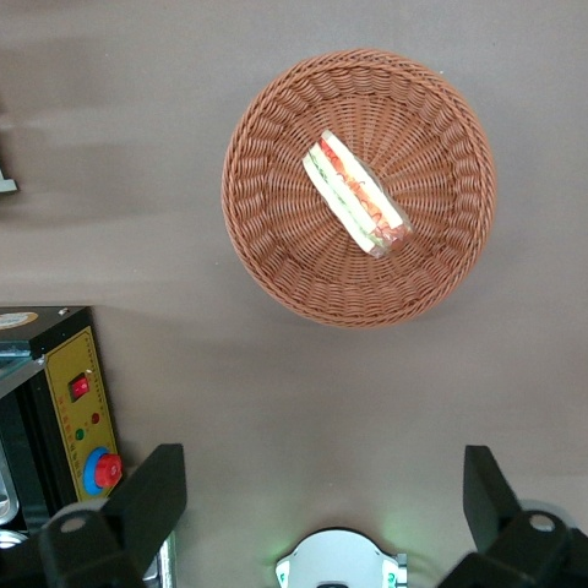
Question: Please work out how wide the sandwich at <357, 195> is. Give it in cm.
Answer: 5 cm

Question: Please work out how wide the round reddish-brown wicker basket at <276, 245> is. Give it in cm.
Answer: 29 cm

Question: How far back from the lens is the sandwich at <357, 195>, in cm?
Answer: 46 cm

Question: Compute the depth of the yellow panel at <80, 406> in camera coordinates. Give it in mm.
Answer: 571 mm

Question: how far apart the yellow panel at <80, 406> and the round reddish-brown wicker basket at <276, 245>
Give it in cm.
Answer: 31 cm

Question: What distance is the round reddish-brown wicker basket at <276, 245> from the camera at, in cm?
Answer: 57 cm

